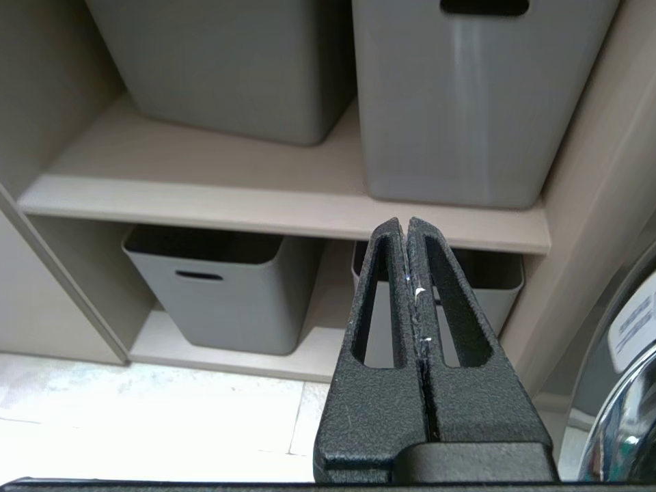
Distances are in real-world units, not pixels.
[request] How much distance lies between the point at (514, 70) and the point at (244, 268), point to point?
[reply] about 465mm
[request] distance between the point at (134, 62) and the point at (160, 372)?
[reply] about 605mm
[request] How far is the point at (158, 184) from me, looking through this camera?
[reply] about 670mm
[request] what depth is the point at (109, 320) at
[reply] about 873mm
[request] Estimate how far from the lens the point at (244, 268) is.
[reply] about 700mm
